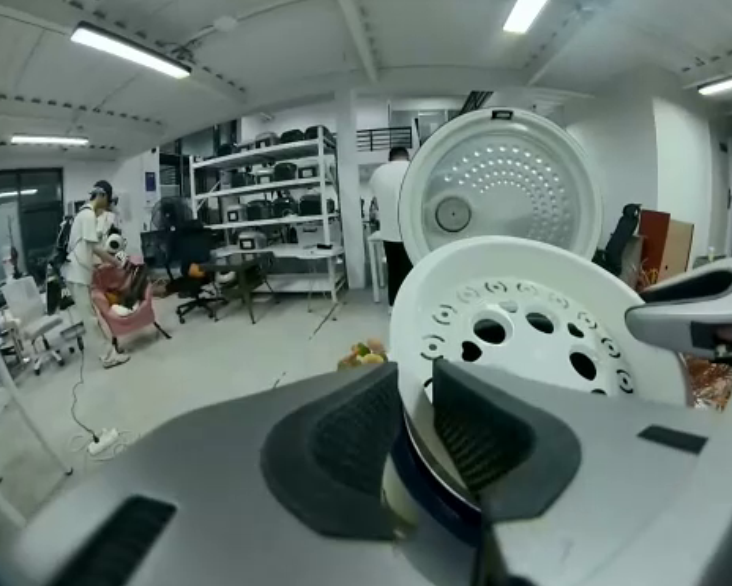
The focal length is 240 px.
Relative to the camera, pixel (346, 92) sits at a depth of 93.2 in.
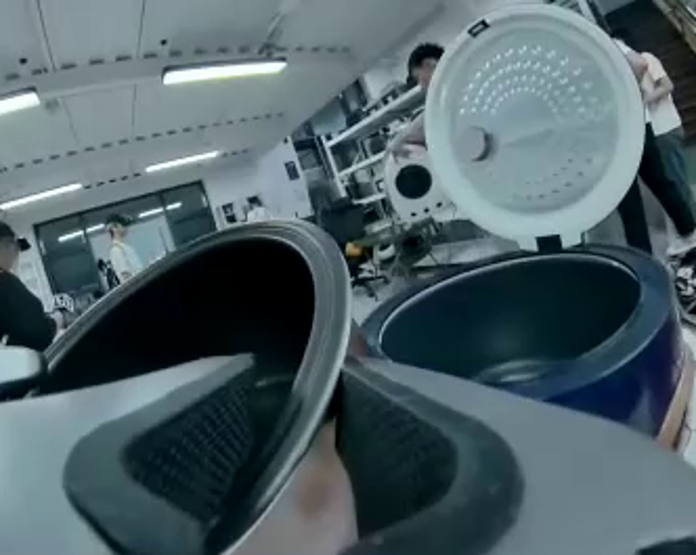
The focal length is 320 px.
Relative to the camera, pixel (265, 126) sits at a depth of 179.8 in.
